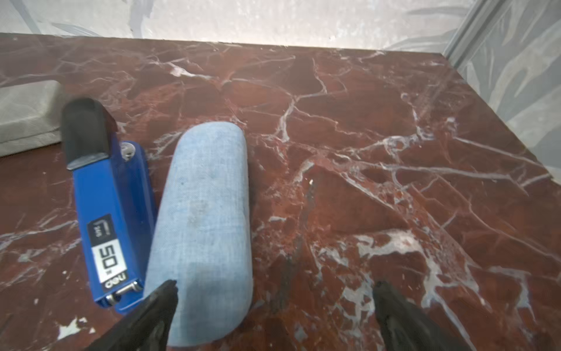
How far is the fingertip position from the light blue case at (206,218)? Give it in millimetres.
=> 59 mm
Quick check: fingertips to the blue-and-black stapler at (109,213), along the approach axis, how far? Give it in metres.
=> 0.039 m
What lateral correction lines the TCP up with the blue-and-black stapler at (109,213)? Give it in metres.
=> 0.100 m to the left
